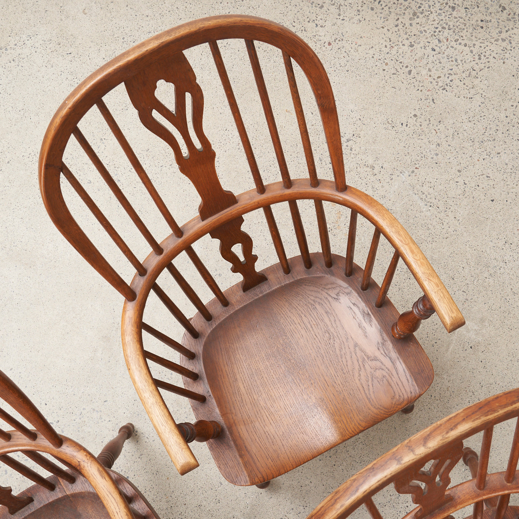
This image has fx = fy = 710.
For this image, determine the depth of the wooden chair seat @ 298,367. 1.42 m
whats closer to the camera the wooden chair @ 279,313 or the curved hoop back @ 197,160 the curved hoop back
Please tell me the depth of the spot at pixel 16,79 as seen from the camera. 2.13 m
